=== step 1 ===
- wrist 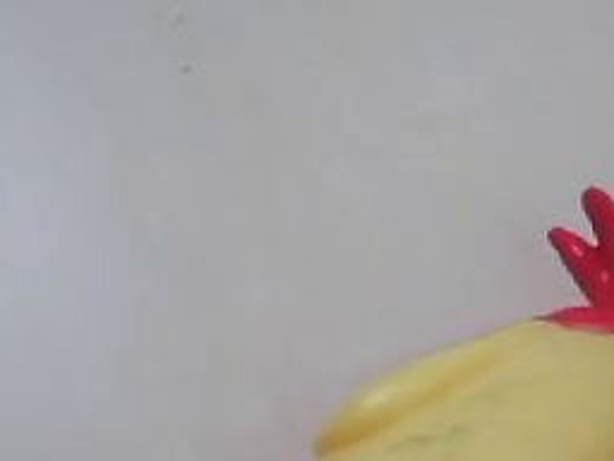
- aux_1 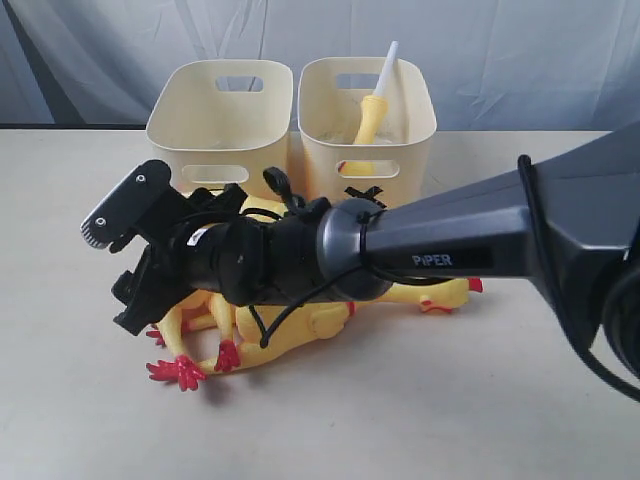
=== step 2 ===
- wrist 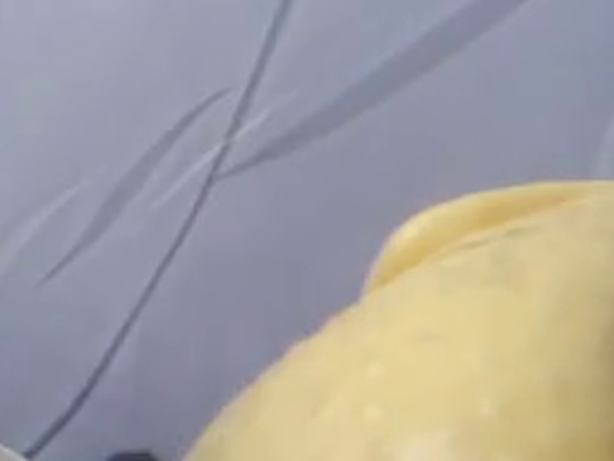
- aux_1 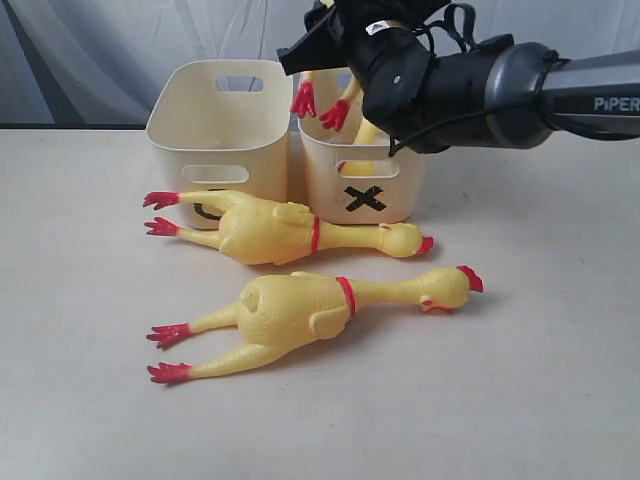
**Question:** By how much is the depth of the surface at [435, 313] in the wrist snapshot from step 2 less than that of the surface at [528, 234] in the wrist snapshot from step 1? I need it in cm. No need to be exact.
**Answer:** 16 cm

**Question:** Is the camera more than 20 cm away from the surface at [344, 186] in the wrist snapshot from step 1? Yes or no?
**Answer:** yes

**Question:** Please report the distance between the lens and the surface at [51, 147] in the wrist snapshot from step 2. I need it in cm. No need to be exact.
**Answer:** 54 cm

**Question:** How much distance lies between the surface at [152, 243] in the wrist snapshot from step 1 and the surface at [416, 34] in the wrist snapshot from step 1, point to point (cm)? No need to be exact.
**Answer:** 10 cm

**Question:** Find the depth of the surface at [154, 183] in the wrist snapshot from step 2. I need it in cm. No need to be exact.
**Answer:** 52 cm

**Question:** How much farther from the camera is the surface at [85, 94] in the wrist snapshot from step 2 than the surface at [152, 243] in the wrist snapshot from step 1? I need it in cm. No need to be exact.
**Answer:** 27 cm

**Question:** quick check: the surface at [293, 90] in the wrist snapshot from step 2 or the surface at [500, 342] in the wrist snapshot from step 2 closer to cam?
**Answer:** the surface at [500, 342] in the wrist snapshot from step 2

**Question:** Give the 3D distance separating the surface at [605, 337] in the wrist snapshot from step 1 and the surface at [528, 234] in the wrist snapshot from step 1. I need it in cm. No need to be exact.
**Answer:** 8 cm

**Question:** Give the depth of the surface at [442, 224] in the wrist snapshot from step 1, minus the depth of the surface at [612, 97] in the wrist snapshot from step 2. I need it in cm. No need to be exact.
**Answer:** -17 cm

